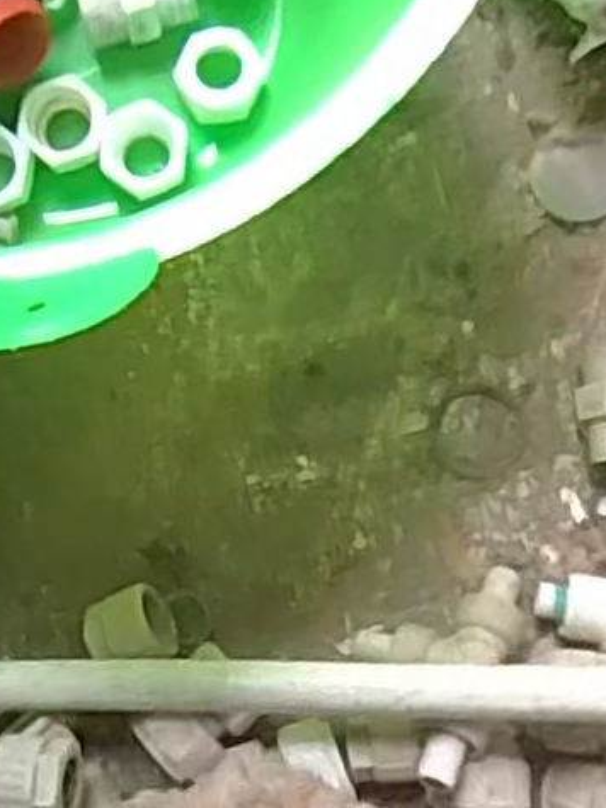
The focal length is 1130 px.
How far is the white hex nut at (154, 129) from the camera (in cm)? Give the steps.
Endpoints: (143, 99), (143, 201)
Physical size: about 3.6 cm
Apparent size = 201 - 99 = 102 px
Distance = focal length * physical size / apparent size = 1130 * 3.6 / 102 = 39.9 cm
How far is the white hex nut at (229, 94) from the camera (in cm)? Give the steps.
Endpoints: (218, 27), (218, 125)
Physical size: about 3.5 cm
Apparent size = 125 - 27 = 98 px
Distance = focal length * physical size / apparent size = 1130 * 3.5 / 98 = 40.4 cm
